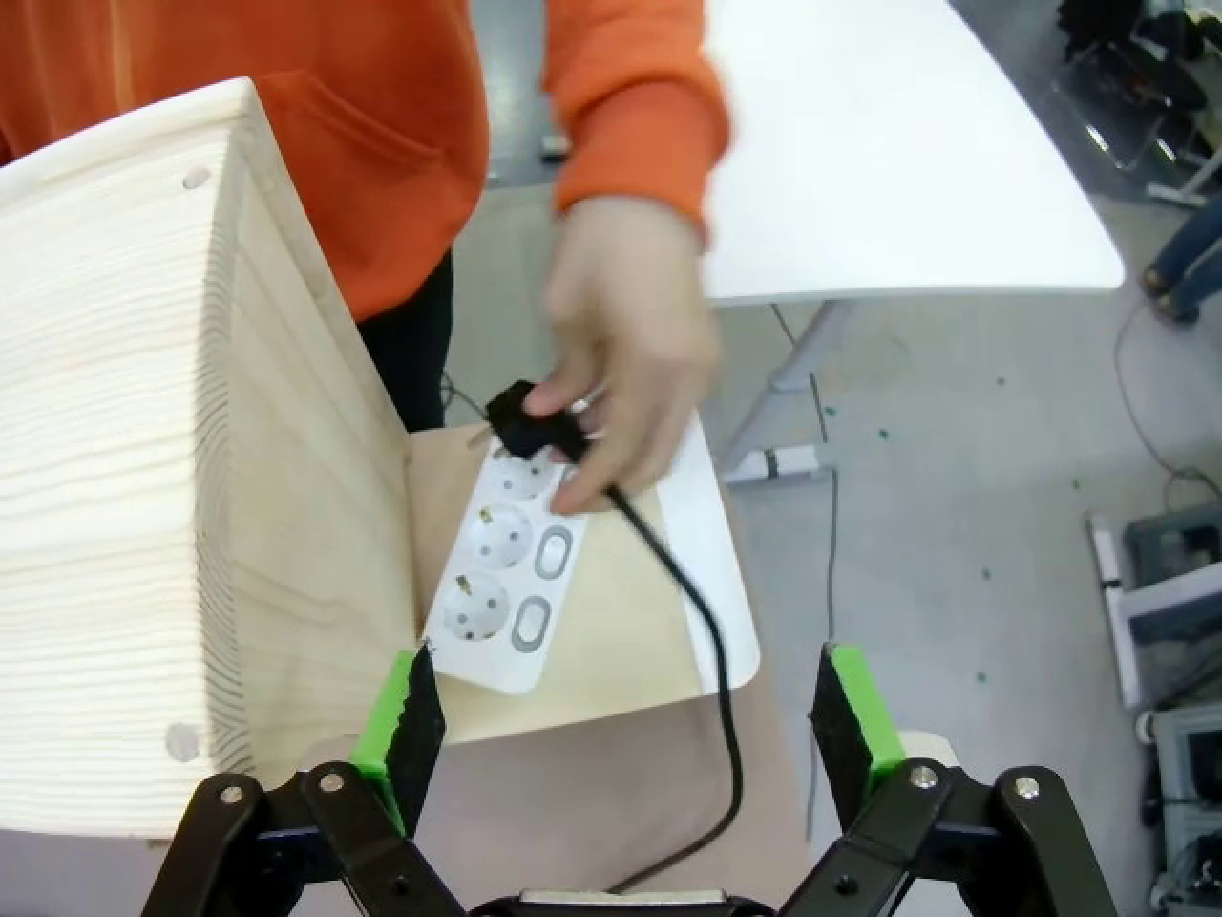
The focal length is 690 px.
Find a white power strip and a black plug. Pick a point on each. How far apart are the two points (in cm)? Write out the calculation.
White power strip: pixel (489, 629), depth ≈ 36.7 cm
Black plug: pixel (524, 434), depth ≈ 35.9 cm
Gap in the image plane ≈ 10.7 cm
Depth gap = 36.7 - 35.9 = 0.8 cm
Straight-line distance = √(gap in the image plane² + depth gap²) = √(10.7² + 0.8²) = 10.7 cm
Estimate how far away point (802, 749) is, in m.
1.30
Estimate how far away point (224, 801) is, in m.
0.08
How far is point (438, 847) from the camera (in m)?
0.40
